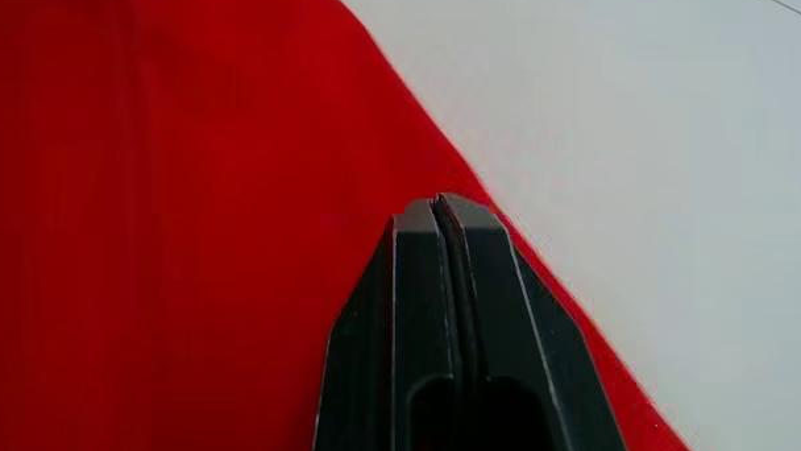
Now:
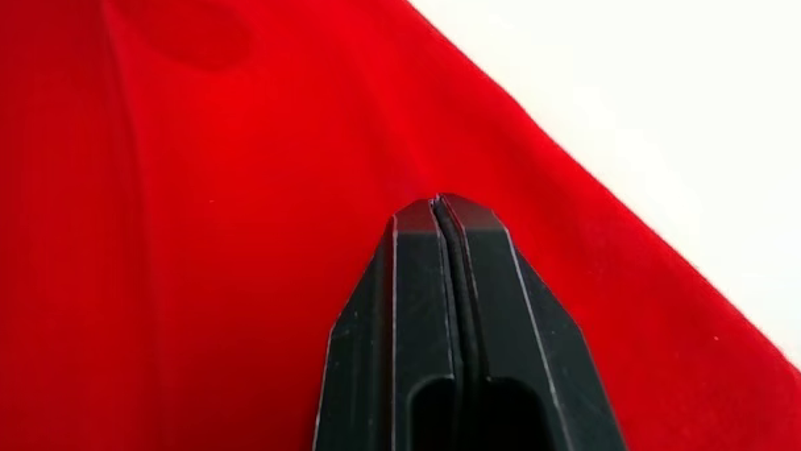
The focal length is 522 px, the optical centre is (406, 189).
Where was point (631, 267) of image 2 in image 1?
hidden
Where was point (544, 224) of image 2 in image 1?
hidden
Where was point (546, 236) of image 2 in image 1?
hidden
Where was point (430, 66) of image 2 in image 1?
[402, 132]
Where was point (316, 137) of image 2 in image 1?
[299, 190]
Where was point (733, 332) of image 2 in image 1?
[613, 387]
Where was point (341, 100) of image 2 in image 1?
[323, 158]
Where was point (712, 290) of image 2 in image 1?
[603, 351]
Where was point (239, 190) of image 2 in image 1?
[229, 232]
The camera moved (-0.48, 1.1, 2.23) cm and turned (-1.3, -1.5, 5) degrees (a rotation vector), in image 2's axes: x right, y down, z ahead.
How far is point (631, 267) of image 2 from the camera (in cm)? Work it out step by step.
Match in image 1: hidden, so can't triangulate
Depth by eye ≈ 9.6 cm
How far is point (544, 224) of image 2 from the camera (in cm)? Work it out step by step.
Match in image 1: hidden, so can't triangulate
Depth by eye ≈ 10.6 cm
